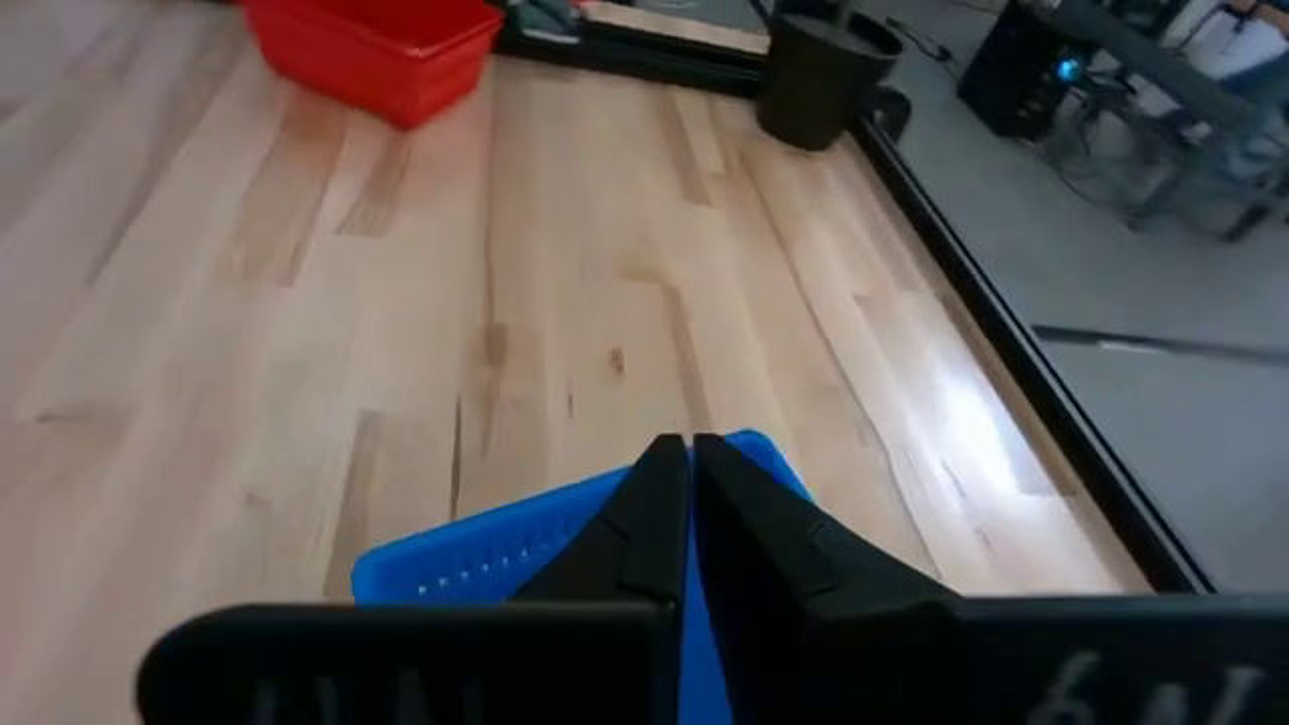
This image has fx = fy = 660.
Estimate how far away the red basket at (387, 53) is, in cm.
47.0
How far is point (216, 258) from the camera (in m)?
0.348
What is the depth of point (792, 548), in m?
0.069
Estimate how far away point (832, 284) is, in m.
0.470
